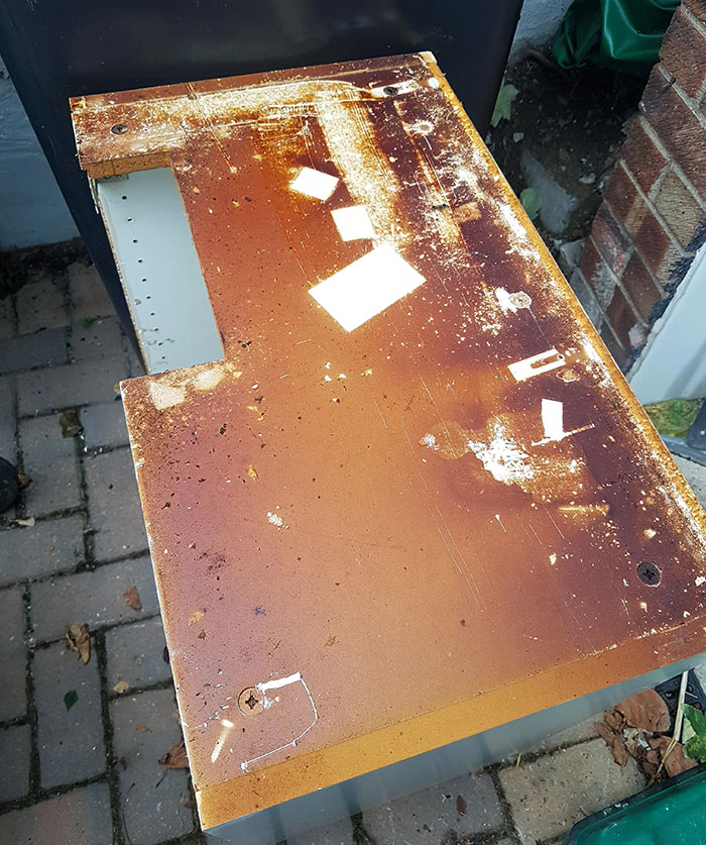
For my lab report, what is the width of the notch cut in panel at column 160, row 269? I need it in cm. ~7.9 cm
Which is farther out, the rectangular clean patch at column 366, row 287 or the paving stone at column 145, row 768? the paving stone
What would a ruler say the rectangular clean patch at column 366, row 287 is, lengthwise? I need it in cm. ~8.7 cm
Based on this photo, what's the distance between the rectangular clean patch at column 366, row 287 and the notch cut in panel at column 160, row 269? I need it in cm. ~25.3 cm
